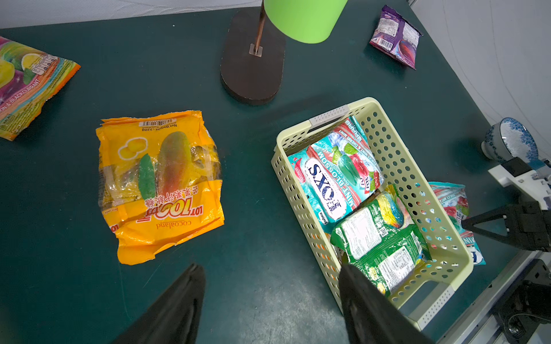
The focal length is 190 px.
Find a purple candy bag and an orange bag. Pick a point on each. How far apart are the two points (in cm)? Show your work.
Purple candy bag: pixel (395, 38), depth ≈ 49.0 cm
Orange bag: pixel (159, 161), depth ≈ 24.9 cm
Difference across the image ≈ 54.7 cm
Depth difference = 49.0 − 24.9 = 24.1 cm
Straight-line distance = √(difference across the image² + depth difference²) = √(54.7² + 24.1²) = 59.8 cm
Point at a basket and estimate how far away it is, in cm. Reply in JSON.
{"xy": [448, 269], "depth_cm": 29.3}
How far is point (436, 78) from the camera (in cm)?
53.2
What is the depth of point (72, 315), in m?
0.229
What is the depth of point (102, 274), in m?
0.246
